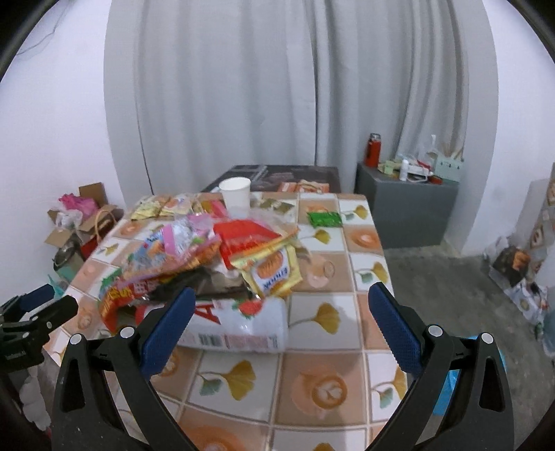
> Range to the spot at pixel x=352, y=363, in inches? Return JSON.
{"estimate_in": 7.7}
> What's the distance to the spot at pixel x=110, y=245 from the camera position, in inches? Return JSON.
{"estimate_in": 16.1}
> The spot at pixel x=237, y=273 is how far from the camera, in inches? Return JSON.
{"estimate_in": 9.8}
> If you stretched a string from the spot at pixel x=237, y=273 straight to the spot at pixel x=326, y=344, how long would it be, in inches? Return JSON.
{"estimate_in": 5.4}
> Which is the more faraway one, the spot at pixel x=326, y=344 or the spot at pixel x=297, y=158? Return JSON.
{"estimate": "spot at pixel x=297, y=158"}
